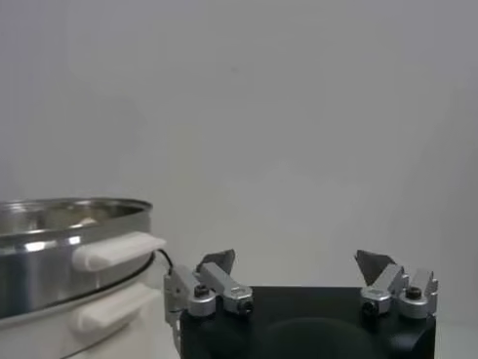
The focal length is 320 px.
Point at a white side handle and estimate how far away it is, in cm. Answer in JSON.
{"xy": [117, 250], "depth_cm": 31.7}
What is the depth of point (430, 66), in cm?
52.3
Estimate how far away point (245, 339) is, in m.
0.127
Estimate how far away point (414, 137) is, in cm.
53.8
